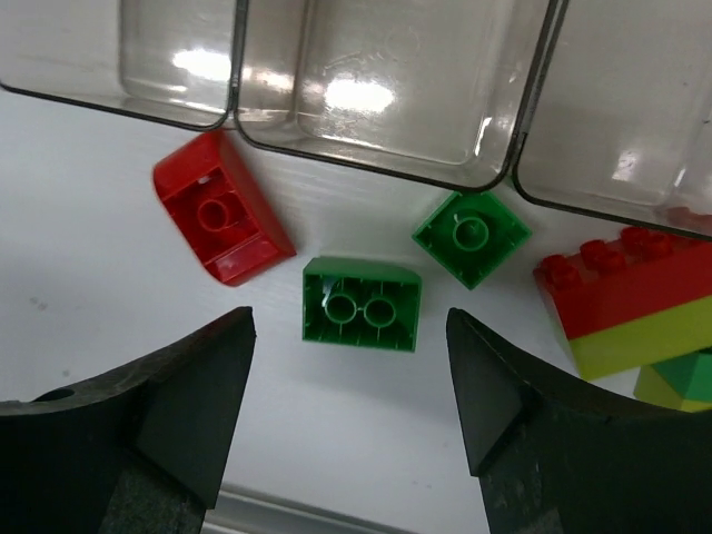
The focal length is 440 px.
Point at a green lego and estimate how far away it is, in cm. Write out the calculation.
Pixel: (362, 303)
Opposite edges: (303, 297), (418, 308)
Apparent size = sqrt((418 - 303)^2 + (308 - 297)^2) = 116 px
Actual size ≈ 4.7 cm
Distance = focal length * actual size / apparent size = 440 * 4.7 / 116 = 17.8 cm
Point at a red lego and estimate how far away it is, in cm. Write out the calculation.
Pixel: (208, 191)
Opposite edges: (181, 147), (258, 273)
Apparent size = sqrt((258 - 181)^2 + (273 - 147)^2) = 148 px
Actual size ≈ 5.8 cm
Distance = focal length * actual size / apparent size = 440 * 5.8 / 148 = 17.2 cm
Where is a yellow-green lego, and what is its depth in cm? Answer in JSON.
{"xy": [673, 333], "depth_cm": 15.4}
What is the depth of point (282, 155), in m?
0.18
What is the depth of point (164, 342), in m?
0.22
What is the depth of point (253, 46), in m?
0.17
